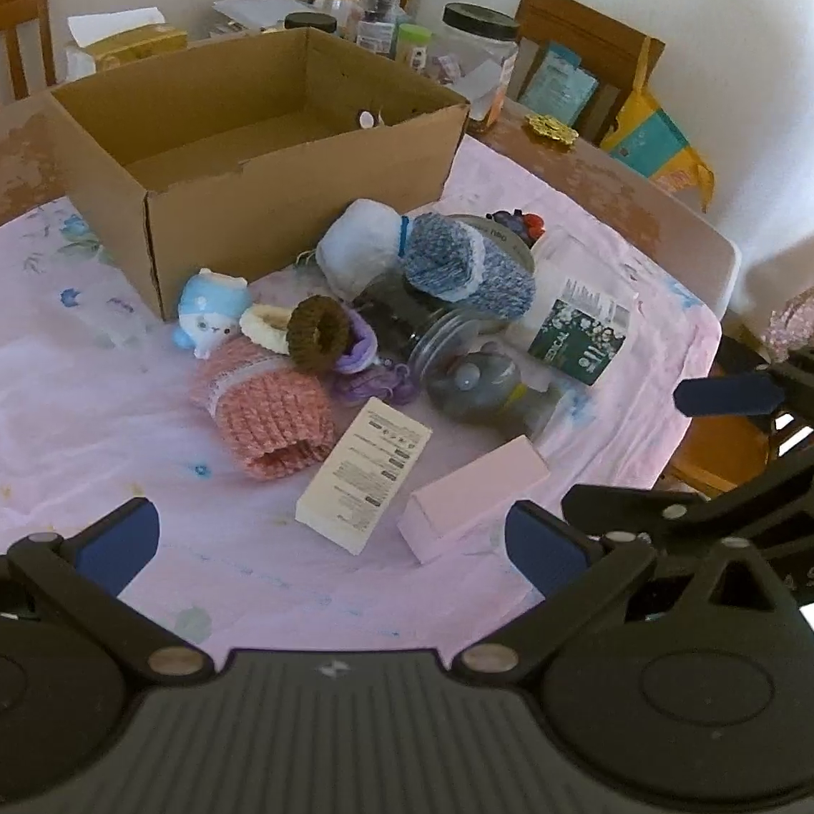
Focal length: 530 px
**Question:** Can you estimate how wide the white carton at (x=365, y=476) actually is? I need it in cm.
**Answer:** About 4.1 centimetres, judging by the image.

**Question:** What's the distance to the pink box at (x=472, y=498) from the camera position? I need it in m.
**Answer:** Somewhere near 0.257 metres.

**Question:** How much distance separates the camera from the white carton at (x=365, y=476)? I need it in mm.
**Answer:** 273 millimetres or so.

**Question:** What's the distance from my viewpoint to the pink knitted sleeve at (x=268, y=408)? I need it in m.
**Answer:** It's 0.280 metres away.

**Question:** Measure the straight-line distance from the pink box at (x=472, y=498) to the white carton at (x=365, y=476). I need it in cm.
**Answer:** Best guess: 5.6 centimetres.

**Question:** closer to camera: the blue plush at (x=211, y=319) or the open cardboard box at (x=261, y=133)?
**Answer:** The blue plush is the nearer one.

